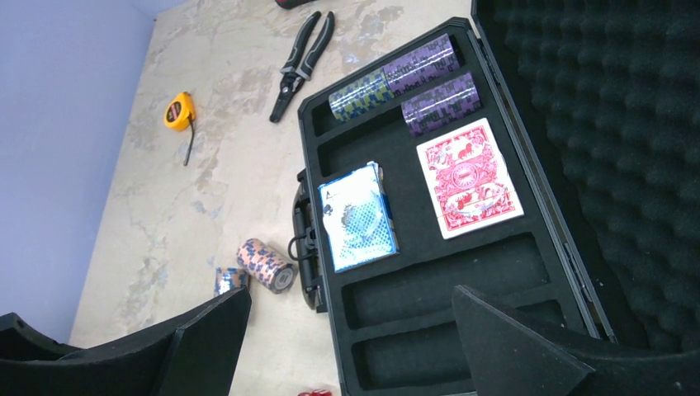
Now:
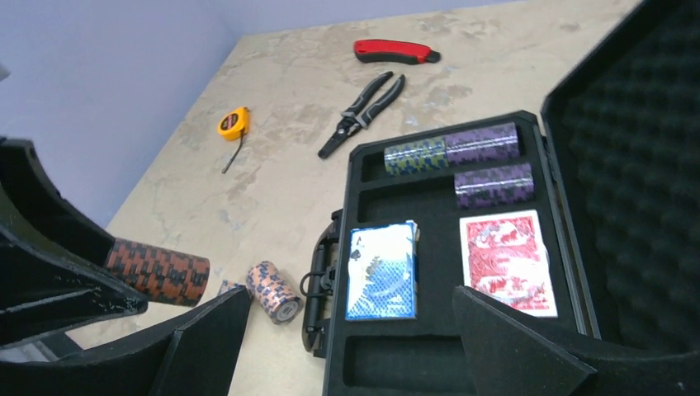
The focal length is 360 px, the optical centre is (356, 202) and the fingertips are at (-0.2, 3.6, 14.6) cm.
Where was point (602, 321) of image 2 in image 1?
[565, 209]
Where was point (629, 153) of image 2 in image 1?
[561, 34]
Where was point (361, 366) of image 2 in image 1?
[362, 308]
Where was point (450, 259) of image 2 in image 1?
[416, 188]
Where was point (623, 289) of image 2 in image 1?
[578, 171]
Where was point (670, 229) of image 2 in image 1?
[610, 101]
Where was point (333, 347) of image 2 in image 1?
[331, 300]
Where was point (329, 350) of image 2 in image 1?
[329, 303]
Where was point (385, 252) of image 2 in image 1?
[355, 199]
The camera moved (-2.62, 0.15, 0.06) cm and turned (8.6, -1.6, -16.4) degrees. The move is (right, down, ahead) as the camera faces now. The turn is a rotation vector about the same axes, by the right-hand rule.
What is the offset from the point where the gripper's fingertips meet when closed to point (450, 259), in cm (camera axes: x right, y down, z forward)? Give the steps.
Same point in image 1: (416, 188)
Lens distortion: small
Without the rotation = (416, 188) rotated by (-8.6, 1.6, 16.4) degrees = (421, 261)
Disparity in x = 421 − 450 = -29 px
Pixels from centre = 421 − 356 = 65 px
Depth = (focal length × move right − pixels from centre × move ahead) / disparity = (360 × (-2.62) − 65 × 0.06) / (-29) = (-943.2 − 3.9) / (-29) = -947.1 / (-29) = 32.7 cm
Right of the camera = (x − centre x) × depth / focal length = (450 − 356) × 32.7 / 360 = 8.5 cm
Down from the camera = (y − centre y) × depth / focal length = (259 − 202) × 32.7 / 360 = 5.2 cm
From the fingertips = (right, down, depth) − fingertips = (8.5, 5.2, 32.7) − (-0.2, 3.6, 14.6) = (8.7, 1.6, 18.1) cm
If I closed now, would that point be between the fingertips? no
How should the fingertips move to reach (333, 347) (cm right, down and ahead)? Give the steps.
Same point in image 1: (331, 300)
Lens distortion: small
Without the rotation = (331, 300) rotated by (-8.6, 1.6, 16.4) degrees = (304, 349)
Disparity in x = 304 − 333 = -29 px
Pixels from centre = 304 − 356 = -52 px
Depth = (focal length × move right − pixels from centre × move ahead) / disparity = (360 × (-2.62) − (-52) × 0.06) / (-29) = (-943.2 − (-3.12)) / (-29) = -940.08 / (-29) = 32.4 cm
Right of the camera ≈ -2.1 cm
Down from the camera ≈ 13.2 cm
From the fingertips = (right, down, depth) − fingertips = (-2.1, 13.2, 32.4) − (-0.2, 3.6, 14.6) = (-1.9, 9.6, 17.8) cm
If I closed now, would that point be between the fingertips? no
